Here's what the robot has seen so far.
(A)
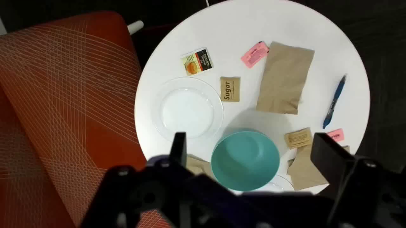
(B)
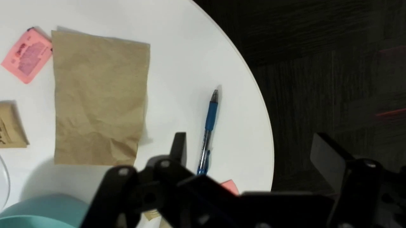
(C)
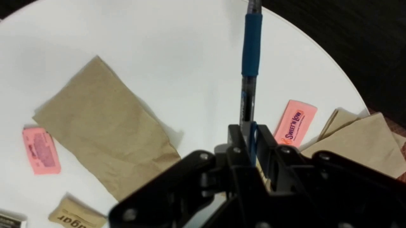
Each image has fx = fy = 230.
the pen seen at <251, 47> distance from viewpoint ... 16 centimeters.
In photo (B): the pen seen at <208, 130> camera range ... 31 centimeters.
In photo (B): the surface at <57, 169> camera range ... 32 centimeters.
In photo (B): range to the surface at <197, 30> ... 27 centimeters.
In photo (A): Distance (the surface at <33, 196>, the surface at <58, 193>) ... 10 centimeters.
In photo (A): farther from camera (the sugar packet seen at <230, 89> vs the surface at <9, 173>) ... The surface at <9, 173>.
